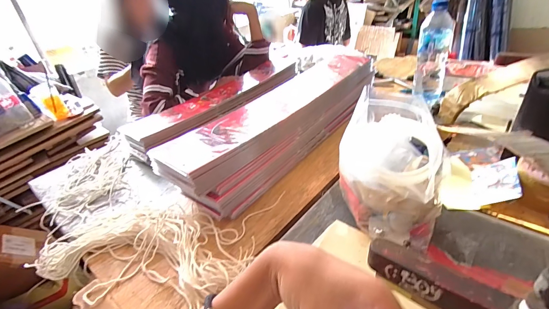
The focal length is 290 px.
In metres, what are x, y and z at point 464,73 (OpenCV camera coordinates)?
(0.556, -0.237, 0.844)

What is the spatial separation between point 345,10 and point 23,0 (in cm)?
222.4

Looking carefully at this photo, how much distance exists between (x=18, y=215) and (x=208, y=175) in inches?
48.59

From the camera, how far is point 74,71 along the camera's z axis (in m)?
2.15

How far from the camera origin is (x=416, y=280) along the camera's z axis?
261mm

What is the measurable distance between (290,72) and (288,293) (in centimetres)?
78.8

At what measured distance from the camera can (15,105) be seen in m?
1.20

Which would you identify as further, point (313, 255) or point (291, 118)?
point (291, 118)

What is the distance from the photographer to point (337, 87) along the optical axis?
0.62 meters

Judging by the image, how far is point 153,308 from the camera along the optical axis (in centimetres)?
34.5

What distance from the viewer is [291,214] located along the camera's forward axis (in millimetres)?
453

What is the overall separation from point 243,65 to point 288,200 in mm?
692

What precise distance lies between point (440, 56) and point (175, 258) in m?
0.68

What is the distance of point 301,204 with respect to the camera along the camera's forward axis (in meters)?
0.47

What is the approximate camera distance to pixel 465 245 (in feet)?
1.21

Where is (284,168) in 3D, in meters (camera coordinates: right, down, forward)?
(0.019, 0.026, 0.531)

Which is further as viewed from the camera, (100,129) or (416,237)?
(100,129)

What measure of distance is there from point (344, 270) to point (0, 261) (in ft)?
4.07

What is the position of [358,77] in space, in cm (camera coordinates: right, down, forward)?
(20.0, -18.5, 69.0)

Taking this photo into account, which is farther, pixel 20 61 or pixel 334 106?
pixel 20 61

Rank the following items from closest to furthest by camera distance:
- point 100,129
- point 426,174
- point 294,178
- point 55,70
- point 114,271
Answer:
1. point 426,174
2. point 114,271
3. point 294,178
4. point 100,129
5. point 55,70

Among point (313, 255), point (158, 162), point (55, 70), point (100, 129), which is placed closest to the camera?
point (313, 255)

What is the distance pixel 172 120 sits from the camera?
0.70 m
